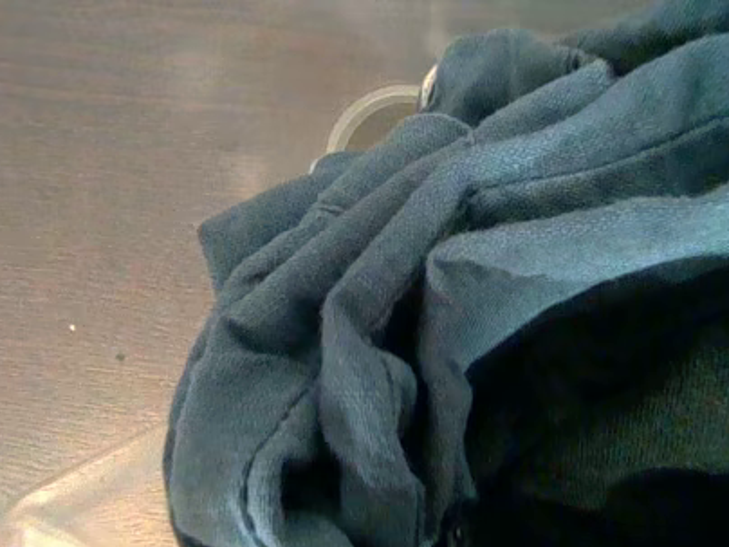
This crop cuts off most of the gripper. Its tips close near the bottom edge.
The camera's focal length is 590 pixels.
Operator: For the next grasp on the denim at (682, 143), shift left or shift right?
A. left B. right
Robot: B. right
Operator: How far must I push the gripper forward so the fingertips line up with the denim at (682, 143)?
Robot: 16 mm.
